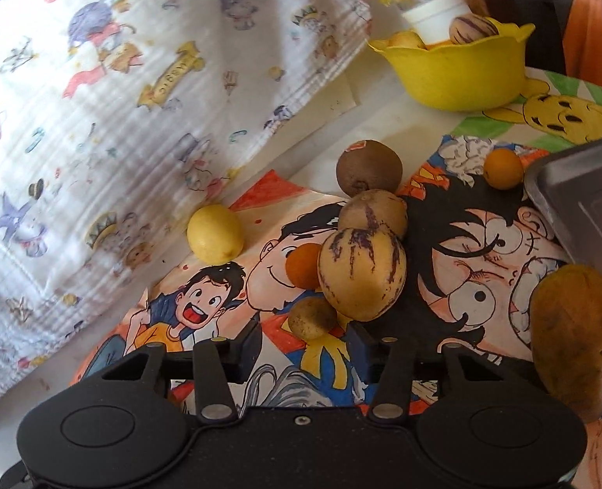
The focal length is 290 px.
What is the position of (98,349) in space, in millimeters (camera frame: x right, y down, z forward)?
(-235, 119, 262)

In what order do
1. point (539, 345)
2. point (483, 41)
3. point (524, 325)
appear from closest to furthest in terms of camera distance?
point (539, 345)
point (524, 325)
point (483, 41)

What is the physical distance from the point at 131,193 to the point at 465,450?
263 mm

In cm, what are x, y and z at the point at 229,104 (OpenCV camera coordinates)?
(-6.9, -13.6, 25.4)

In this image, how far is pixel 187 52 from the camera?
0.195 metres

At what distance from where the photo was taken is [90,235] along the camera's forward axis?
0.660ft

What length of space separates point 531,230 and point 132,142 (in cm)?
30.9

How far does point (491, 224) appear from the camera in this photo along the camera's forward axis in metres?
0.175

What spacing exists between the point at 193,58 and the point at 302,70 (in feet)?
0.418

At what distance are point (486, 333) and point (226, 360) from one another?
0.133m

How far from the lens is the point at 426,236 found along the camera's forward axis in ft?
0.646

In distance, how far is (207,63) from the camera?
0.214 meters

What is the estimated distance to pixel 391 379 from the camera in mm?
70

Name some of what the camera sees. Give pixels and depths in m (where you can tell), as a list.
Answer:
- small brownish-yellow fruit [312, 318]: 0.167 m
- large brown fruit [573, 340]
- kiwi [368, 167]: 0.221 m
- yellow bowl [456, 82]: 0.243 m

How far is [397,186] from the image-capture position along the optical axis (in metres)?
0.229

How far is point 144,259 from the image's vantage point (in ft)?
0.827

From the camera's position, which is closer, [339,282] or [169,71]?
[339,282]

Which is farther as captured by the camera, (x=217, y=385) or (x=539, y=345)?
(x=539, y=345)
